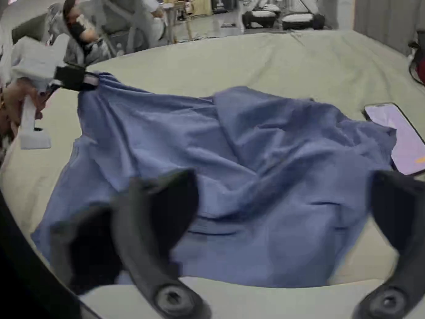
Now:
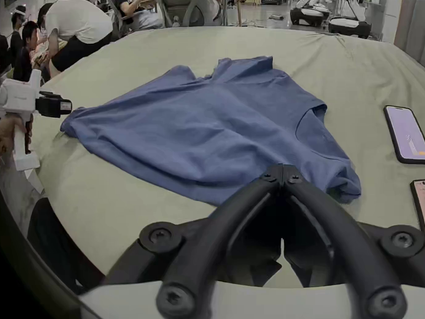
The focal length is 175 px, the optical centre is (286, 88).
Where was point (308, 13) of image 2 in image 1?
[260, 15]
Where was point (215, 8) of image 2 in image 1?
[158, 26]
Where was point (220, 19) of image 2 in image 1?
[167, 37]
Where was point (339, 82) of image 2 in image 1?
[301, 89]
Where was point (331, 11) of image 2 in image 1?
[282, 9]
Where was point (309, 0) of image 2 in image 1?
[259, 2]
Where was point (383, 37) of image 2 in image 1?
[339, 25]
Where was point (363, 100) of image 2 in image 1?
[335, 106]
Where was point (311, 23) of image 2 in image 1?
[264, 24]
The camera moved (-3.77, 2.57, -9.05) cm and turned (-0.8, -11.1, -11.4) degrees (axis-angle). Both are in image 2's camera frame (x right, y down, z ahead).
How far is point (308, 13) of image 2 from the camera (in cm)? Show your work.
Match in image 1: (260, 15)
Lens distortion: too large to triangulate
Depth: about 335.1 cm
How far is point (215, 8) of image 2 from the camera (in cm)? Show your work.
Match in image 1: (158, 26)
Lens distortion: too large to triangulate
Depth: about 119.6 cm
